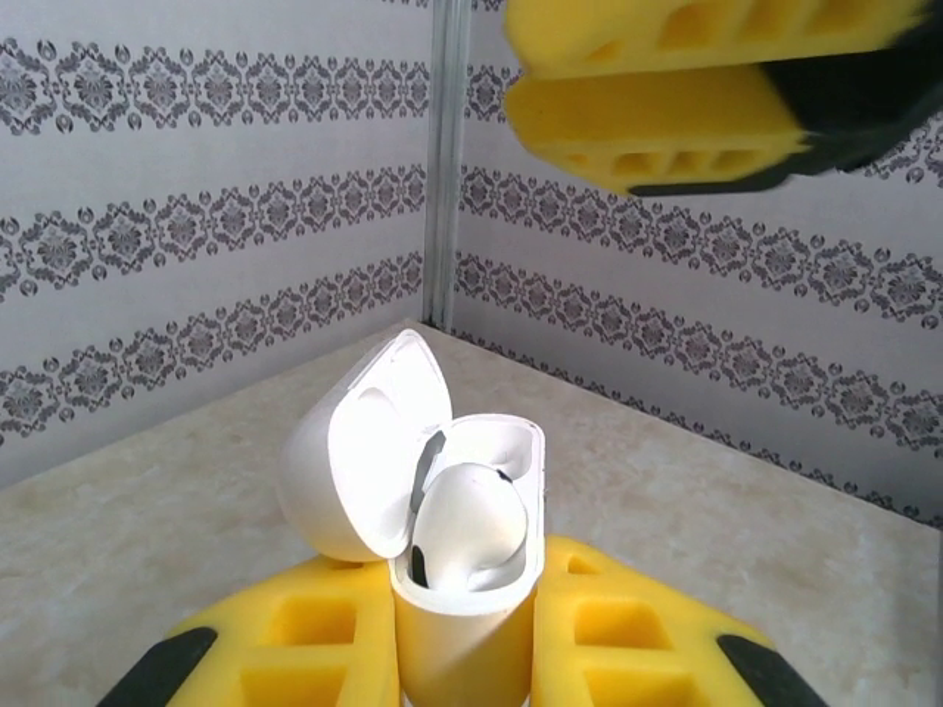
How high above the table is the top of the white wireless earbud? 0.330 m
